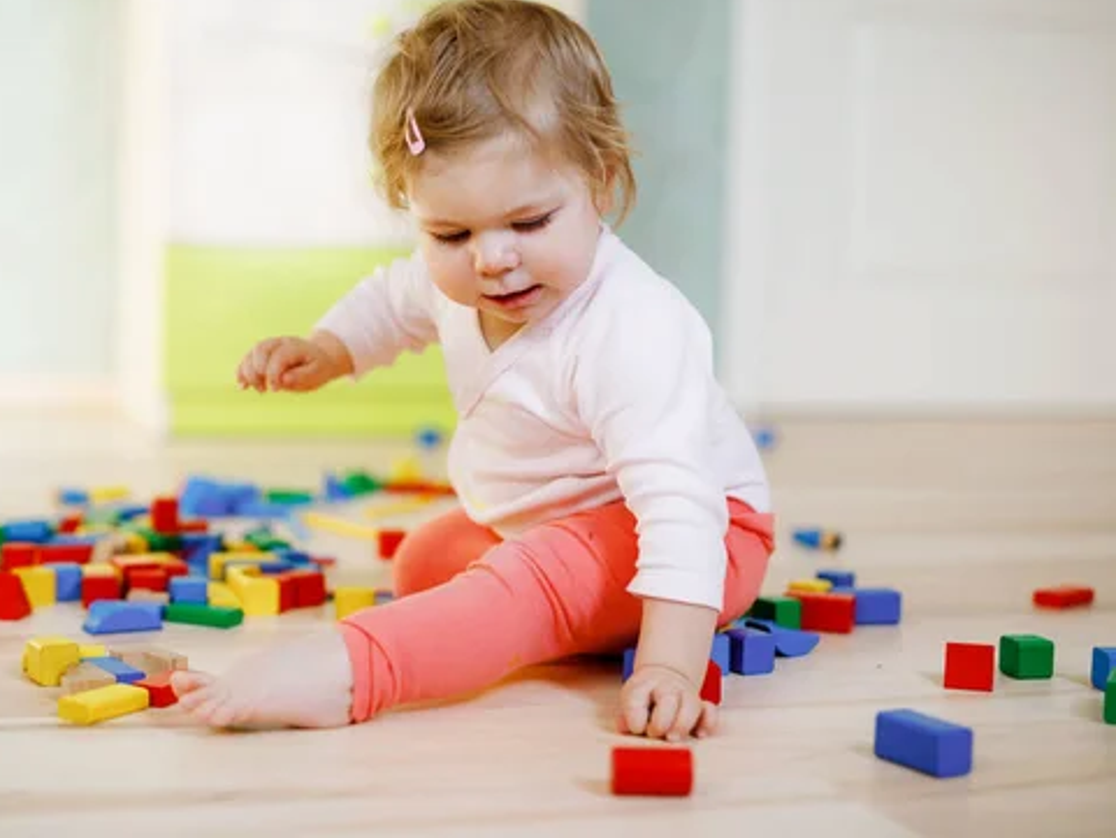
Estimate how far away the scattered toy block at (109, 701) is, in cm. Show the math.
Opposite edges: (58, 714), (148, 693)
True size ≈ 5.9 cm
Apparent size = √((148 − 58)² + (714 − 693)²) = 92 px
Focal length ≈ 1620 px
Distance = focal length × true size ÷ apparent size = 1620 × 5.9 ÷ 92 = 103.9 cm
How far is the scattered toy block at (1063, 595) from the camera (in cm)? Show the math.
Opposite edges: (1032, 598), (1095, 596)
True size ≈ 5.7 cm
Apparent size = √((1095 − 1032)² + (598 − 596)²) = 63 px
Distance = focal length × true size ÷ apparent size = 1620 × 5.7 ÷ 63 = 146.6 cm
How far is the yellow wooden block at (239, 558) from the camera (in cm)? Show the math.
Opposite edges: (208, 558), (275, 558)
True size ≈ 6.3 cm
Apparent size = 275 − 208 = 67 px
Distance = focal length × true size ÷ apparent size = 1620 × 6.3 ÷ 67 = 152.3 cm
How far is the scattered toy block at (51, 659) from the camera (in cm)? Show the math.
Opposite edges: (21, 659), (81, 659)
True size ≈ 4.1 cm
Apparent size = 81 − 21 = 60 px
Distance = focal length × true size ÷ apparent size = 1620 × 4.1 ÷ 60 = 110.7 cm
